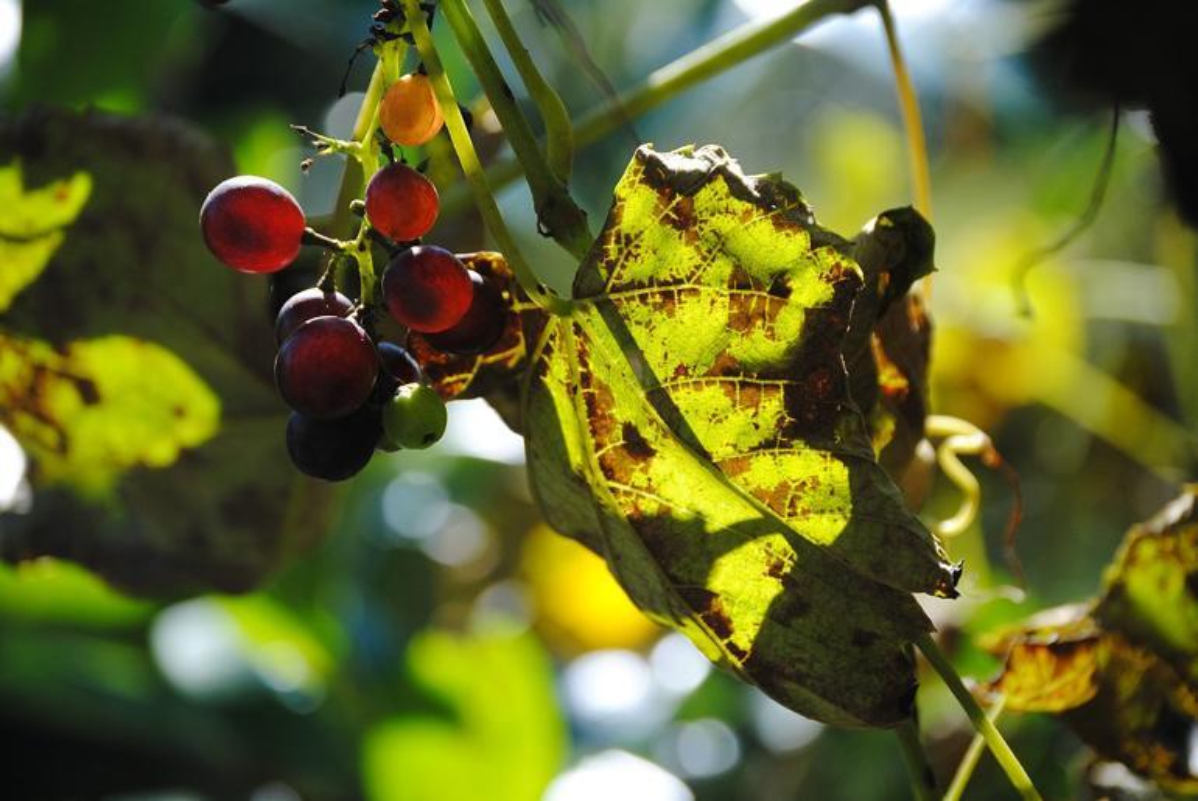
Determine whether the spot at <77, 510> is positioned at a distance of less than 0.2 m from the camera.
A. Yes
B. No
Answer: B
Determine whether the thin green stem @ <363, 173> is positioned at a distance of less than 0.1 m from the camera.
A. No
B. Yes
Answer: A
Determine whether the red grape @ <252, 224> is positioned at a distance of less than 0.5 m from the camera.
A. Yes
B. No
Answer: A
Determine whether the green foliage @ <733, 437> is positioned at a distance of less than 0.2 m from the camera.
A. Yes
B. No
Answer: B
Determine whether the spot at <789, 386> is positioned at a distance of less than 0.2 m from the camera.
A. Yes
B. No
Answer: B
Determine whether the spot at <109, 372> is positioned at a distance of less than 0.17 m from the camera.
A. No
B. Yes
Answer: A
